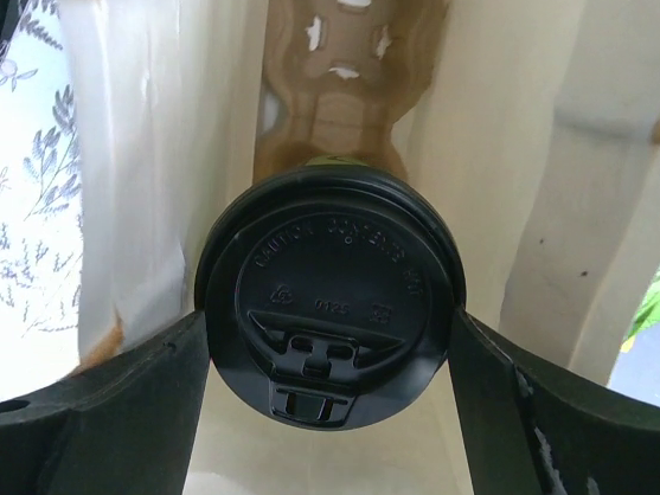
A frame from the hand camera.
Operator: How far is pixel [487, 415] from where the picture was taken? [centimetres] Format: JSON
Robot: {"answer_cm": 10.7}
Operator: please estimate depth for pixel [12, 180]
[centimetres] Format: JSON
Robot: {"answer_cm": 28.2}
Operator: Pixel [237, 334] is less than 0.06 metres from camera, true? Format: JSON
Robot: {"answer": false}
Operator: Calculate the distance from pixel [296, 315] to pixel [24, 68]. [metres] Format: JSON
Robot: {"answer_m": 0.238}
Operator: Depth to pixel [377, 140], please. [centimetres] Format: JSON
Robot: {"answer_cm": 33.9}
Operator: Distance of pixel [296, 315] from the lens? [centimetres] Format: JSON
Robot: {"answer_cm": 14.4}
